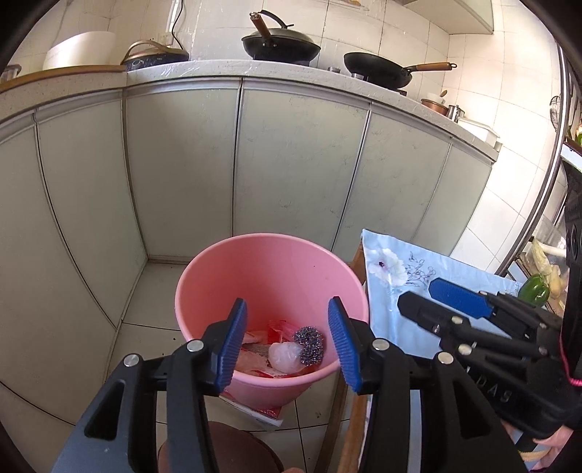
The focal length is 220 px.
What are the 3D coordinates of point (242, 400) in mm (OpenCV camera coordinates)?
(-75, 247, 294)

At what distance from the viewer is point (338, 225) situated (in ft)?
2.757

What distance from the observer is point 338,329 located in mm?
99

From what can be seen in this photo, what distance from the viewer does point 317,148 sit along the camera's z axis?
0.647 metres

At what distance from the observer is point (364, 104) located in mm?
562

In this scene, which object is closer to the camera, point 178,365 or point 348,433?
point 178,365

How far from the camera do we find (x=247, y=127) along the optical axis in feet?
1.899

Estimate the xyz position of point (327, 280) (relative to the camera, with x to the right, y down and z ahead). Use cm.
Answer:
(5.5, 4.9, 32.4)

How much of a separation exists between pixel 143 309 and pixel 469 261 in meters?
1.527

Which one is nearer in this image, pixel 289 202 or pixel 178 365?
pixel 178 365

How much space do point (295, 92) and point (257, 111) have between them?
4.75 inches

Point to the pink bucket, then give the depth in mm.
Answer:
(271,277), 364 mm

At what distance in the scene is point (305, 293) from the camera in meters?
0.362

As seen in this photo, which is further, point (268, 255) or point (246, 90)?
point (246, 90)

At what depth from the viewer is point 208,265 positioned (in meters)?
0.288

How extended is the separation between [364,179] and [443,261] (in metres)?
0.459

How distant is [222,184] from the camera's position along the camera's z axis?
68.2 centimetres

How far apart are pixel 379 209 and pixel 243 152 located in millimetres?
541
